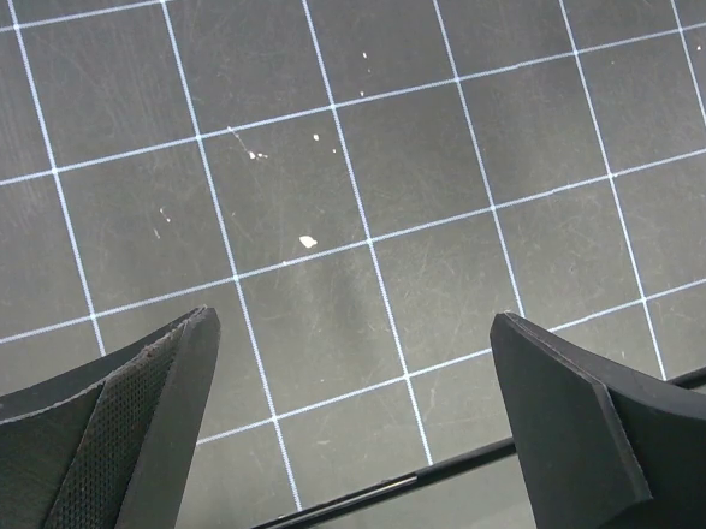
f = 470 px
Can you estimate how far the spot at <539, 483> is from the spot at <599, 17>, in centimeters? 42.4 centimeters
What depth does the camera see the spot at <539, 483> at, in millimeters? 111 millimeters
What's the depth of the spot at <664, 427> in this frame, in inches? 2.5 inches
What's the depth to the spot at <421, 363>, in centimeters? 36.7 centimeters
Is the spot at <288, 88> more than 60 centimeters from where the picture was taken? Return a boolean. False
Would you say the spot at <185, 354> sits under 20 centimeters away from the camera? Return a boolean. True
